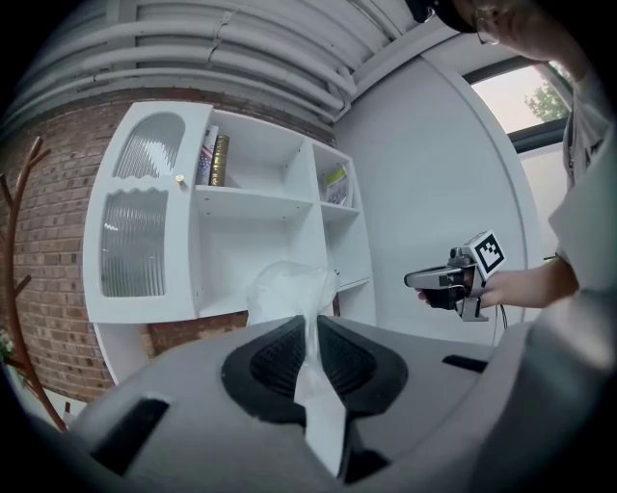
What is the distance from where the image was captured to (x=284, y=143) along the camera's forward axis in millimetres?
570

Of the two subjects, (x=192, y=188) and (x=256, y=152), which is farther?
(x=256, y=152)

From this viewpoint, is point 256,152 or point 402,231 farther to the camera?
point 402,231

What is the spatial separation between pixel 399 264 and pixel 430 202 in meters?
0.429

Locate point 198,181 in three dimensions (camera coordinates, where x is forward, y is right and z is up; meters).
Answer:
(0.330, -0.306, 0.181)

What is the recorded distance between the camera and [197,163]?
1.002ft

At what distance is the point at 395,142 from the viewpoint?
2.633 ft

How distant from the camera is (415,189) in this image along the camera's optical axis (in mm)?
749

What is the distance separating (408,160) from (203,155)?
1090mm

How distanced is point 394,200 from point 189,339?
1.360 m

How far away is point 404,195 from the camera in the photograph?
2.666ft

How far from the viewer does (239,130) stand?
17.71 inches

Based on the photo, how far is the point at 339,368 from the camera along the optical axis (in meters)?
0.078

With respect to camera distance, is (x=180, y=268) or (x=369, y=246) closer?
(x=180, y=268)

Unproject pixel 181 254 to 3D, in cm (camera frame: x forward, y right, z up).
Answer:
(26.6, -28.2, -1.9)

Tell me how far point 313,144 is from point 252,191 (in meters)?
0.400

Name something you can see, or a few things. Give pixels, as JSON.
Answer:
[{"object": "pack", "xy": [287, 287]}]

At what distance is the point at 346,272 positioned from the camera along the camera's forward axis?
777 mm
